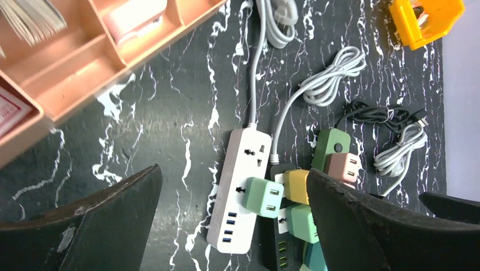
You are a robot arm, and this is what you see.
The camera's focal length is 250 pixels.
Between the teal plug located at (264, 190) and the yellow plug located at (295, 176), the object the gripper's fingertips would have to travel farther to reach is the yellow plug.
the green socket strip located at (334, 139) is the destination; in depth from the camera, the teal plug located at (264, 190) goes farther
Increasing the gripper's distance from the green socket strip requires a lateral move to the left.
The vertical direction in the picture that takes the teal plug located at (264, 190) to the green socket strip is up.
